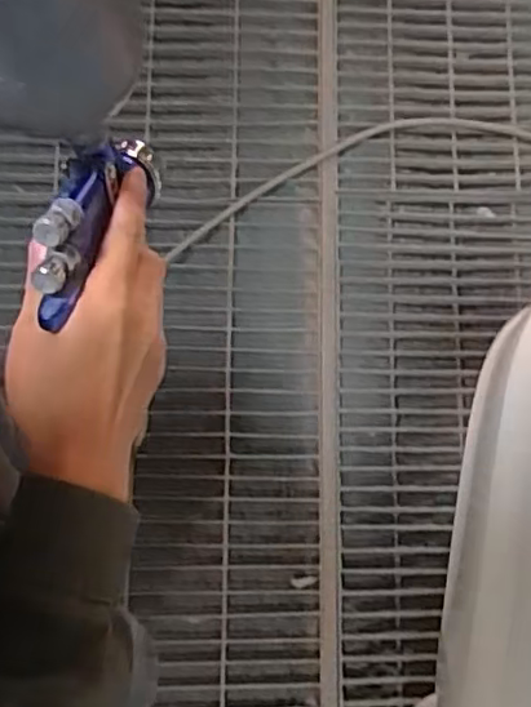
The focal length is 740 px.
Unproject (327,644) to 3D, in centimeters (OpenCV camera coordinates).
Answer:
(11.8, 54.9, 137.0)

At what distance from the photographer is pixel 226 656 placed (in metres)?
1.368

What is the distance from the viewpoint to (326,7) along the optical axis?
5.542 feet

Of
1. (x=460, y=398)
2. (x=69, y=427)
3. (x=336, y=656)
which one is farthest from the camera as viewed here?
(x=460, y=398)

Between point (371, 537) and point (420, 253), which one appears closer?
point (371, 537)

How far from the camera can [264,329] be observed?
151.9 centimetres

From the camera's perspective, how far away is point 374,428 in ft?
4.850

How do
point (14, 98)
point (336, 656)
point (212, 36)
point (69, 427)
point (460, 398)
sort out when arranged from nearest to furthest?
point (14, 98)
point (69, 427)
point (336, 656)
point (460, 398)
point (212, 36)

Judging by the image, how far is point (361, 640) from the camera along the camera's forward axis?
4.507 ft

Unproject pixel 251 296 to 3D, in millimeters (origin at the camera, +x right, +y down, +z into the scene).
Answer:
(-27, -118, 1545)

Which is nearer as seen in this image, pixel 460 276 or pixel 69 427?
pixel 69 427

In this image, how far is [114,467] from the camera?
14.98 inches

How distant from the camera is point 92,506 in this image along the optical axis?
360 millimetres

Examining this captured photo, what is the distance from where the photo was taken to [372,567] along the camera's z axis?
55.49 inches

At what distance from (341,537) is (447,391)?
0.369 m

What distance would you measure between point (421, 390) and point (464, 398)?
0.089 meters

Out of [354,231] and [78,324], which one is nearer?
[78,324]

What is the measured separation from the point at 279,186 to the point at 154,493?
69.7 cm

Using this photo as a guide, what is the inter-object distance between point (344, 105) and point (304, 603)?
1077 millimetres

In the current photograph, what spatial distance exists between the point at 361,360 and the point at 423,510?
1.066 ft

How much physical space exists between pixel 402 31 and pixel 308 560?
1.201 meters

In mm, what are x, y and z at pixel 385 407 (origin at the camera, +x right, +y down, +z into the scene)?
(247, 111, 1494)

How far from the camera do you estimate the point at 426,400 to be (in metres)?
1.499
